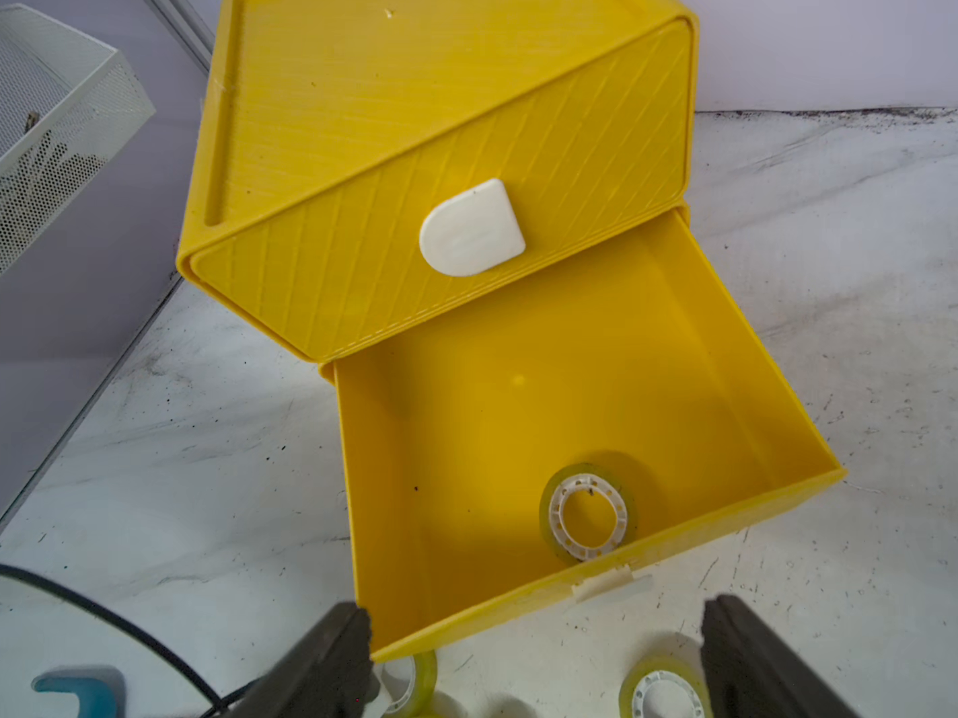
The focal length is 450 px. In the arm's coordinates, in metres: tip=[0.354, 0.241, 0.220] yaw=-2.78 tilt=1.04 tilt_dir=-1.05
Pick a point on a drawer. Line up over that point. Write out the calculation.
Drawer: pixel (472, 455)
Going straight down, the gripper lands at: (623, 652)
Offset right in the picture ≈ -0.066 m
Offset up in the picture ≈ 0.086 m
Picture right, in the arm's axes = (cos(yaw), sin(yaw)) = (cos(-2.78), sin(-2.78)) = (-0.935, -0.354)
Picture up, in the arm's axes = (-sin(yaw), cos(yaw)) = (0.354, -0.935)
Move = offset right × picture right + offset up × picture up = -0.066 × (-0.935, -0.354) + 0.086 × (0.354, -0.935) = (0.092, -0.057) m
Target = tip + move = (0.354, 0.241) + (0.092, -0.057) = (0.446, 0.184) m
Length of the move = √(0.092² + (-0.057)²) = 0.108 m
Lined up already (within 0.02 m)? 0.108 ≥ 0.02, so no
